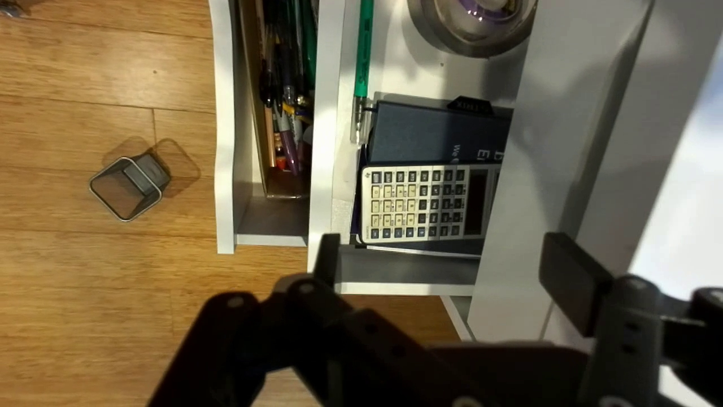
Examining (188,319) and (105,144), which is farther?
(188,319)

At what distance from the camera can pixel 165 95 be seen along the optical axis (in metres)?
0.802

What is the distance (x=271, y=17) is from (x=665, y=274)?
39.1cm

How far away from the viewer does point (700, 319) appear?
4.33 inches

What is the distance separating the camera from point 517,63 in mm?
358

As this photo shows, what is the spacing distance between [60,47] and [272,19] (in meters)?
0.584

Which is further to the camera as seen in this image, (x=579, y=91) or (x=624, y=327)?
(x=579, y=91)

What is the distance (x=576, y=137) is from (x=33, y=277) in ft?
3.643

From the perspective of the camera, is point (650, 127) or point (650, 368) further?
point (650, 127)

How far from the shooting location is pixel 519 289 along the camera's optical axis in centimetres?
25.9

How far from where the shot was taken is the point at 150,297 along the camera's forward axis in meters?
0.961

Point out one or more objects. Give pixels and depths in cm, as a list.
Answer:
- green pen [364, 51]: 33.2 cm

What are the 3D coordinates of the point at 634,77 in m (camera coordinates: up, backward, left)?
(0.049, -0.158, -0.103)

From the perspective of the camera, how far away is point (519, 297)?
25.7 centimetres

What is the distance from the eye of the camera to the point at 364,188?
35.1 centimetres

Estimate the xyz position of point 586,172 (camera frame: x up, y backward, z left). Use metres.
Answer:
(0.017, -0.208, -0.111)

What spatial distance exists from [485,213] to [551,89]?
0.151m

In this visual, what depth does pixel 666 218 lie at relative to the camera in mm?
145
